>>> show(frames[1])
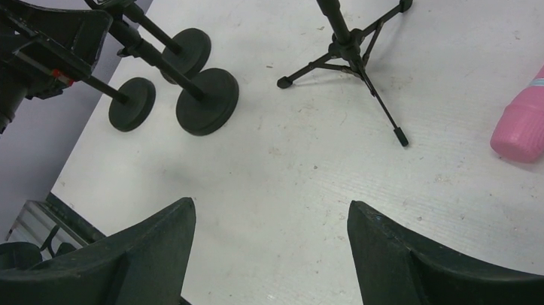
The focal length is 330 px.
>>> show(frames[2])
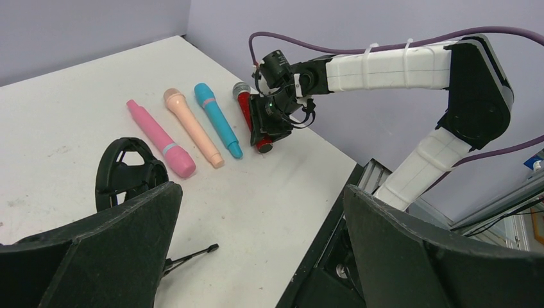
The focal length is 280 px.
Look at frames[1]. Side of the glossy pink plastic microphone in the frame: right.
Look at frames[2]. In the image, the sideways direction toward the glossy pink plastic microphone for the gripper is left.
